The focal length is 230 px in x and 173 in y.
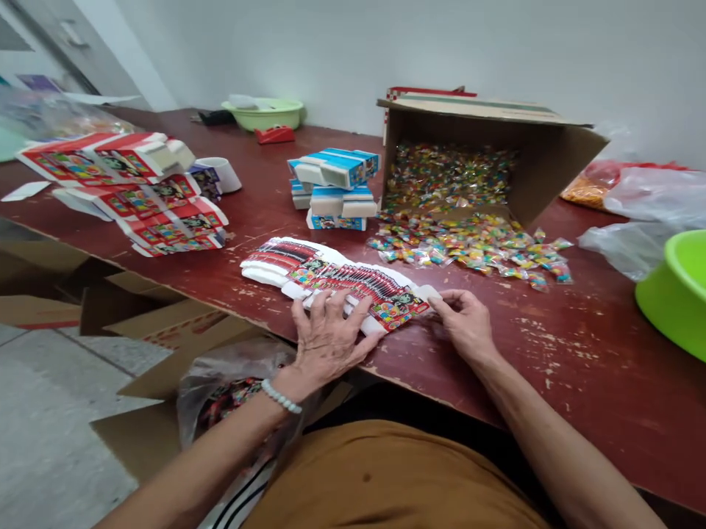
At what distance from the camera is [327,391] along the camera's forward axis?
2.449 feet

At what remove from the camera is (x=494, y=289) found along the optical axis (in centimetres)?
41.0

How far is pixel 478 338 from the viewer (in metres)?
0.27

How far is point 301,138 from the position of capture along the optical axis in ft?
3.76

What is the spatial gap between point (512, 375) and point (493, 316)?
0.502 feet

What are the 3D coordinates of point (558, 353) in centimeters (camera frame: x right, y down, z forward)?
(31.1, 18.1, 31.2)

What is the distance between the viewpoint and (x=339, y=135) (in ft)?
3.72

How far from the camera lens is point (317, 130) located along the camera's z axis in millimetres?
1196

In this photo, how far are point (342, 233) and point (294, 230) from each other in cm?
11.5

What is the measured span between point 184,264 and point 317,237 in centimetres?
26.8

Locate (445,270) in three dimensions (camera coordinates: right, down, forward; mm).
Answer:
(191, 16, 452)

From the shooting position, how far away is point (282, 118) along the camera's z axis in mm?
1052

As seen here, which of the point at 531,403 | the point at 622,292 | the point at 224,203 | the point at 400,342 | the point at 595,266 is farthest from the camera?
the point at 224,203

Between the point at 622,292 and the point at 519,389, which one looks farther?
the point at 622,292

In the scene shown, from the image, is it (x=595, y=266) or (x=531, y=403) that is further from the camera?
(x=595, y=266)

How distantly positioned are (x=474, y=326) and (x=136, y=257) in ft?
2.17

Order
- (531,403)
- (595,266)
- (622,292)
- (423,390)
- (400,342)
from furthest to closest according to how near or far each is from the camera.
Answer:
(595,266), (622,292), (400,342), (423,390), (531,403)

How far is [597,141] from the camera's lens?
331 millimetres

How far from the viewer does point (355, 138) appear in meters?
1.10

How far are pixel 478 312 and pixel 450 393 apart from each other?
14.4cm

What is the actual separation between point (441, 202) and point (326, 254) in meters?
0.41

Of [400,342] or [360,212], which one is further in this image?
[360,212]

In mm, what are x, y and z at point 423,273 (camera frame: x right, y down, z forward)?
(142, 24, 448)
